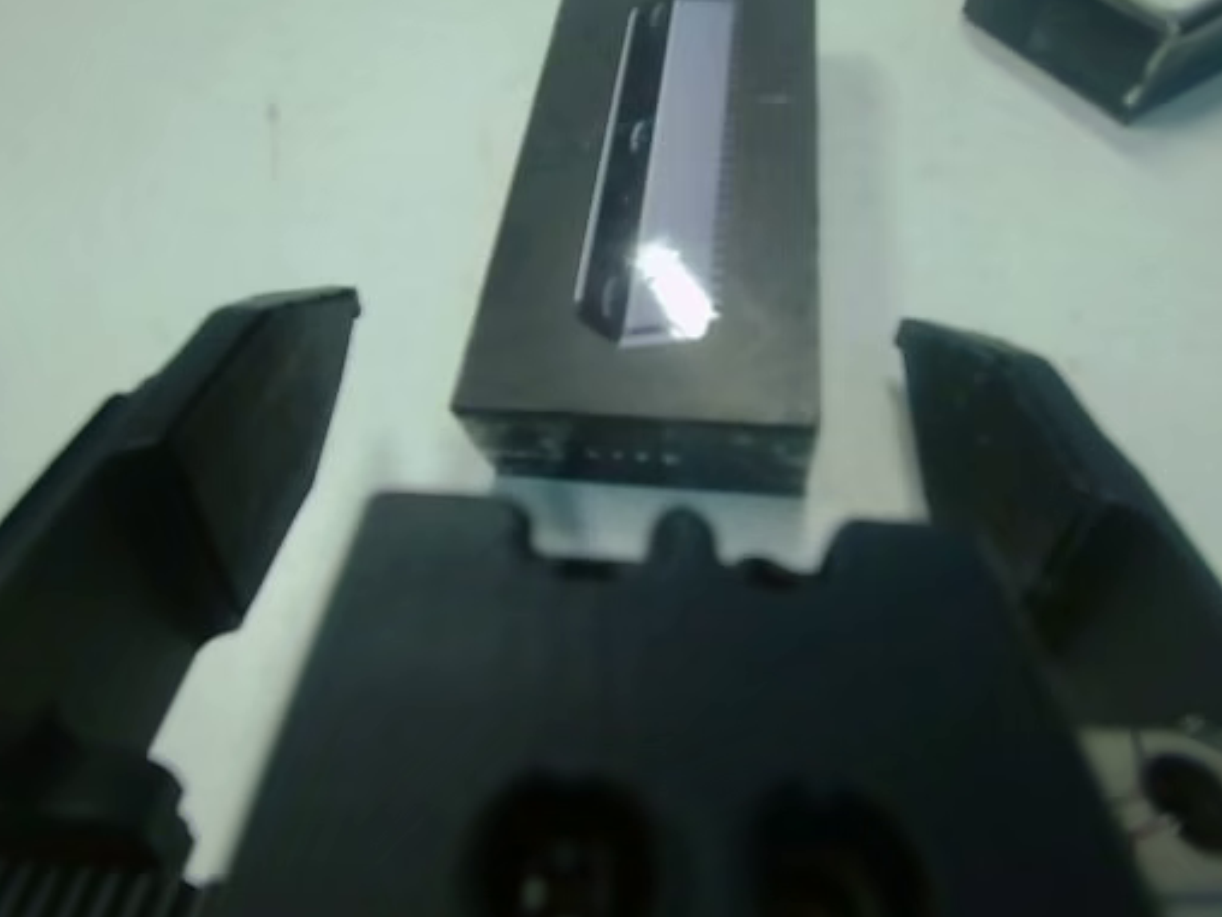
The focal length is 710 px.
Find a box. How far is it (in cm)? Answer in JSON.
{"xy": [648, 323], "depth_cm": 10.2}
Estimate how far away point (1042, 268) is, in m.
0.127
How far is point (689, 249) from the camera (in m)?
0.108
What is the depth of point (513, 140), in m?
0.163
